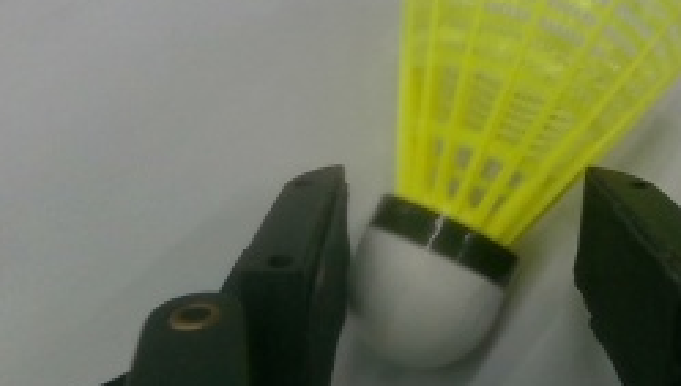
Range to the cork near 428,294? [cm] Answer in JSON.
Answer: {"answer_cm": 8.7}
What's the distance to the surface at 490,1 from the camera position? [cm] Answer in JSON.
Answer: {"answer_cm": 7.7}
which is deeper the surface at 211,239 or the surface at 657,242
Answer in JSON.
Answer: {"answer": "surface at 211,239"}
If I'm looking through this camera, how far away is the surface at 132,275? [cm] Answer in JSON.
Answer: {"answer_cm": 12.3}
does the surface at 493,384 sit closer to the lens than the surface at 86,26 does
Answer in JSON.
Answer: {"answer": true}
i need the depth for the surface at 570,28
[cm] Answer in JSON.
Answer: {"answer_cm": 7.8}
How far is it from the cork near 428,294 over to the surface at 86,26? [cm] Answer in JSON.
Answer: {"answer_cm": 11.4}
